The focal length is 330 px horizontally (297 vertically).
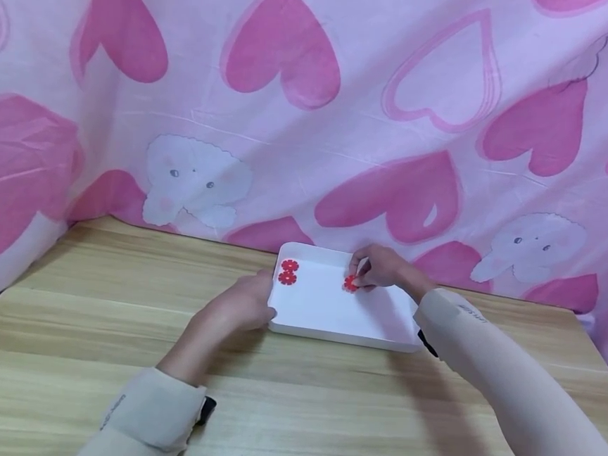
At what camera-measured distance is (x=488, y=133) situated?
458 mm

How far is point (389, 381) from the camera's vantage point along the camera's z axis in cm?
47.6

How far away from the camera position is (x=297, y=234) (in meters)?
0.60

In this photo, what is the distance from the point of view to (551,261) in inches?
23.03

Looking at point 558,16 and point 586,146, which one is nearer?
point 558,16

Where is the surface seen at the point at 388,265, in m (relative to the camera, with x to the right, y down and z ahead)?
(0.128, 0.063, 0.480)

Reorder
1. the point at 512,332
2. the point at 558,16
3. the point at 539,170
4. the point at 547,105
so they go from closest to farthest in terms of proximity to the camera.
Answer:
the point at 558,16 < the point at 547,105 < the point at 539,170 < the point at 512,332

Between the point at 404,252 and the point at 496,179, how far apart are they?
21.5cm

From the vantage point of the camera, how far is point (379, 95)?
0.44 meters

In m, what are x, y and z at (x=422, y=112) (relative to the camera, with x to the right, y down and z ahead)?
(0.165, -0.179, 0.436)

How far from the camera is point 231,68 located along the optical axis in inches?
17.08

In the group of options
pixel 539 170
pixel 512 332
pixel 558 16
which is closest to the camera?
pixel 558 16

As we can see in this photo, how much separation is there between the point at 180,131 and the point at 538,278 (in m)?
0.71

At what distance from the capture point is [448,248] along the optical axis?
60.3 cm

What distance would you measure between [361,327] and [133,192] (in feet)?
1.46

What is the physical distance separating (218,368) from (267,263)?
0.21 metres

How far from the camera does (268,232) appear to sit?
601 mm

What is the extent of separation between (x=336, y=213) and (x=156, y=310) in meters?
0.31

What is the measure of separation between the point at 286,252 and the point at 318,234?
0.09 m

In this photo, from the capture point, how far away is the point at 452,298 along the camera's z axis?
1.269 feet

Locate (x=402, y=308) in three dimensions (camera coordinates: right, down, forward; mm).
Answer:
(180, 162, 579)

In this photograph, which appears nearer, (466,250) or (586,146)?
(586,146)

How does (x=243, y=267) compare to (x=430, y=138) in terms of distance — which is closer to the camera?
(x=430, y=138)
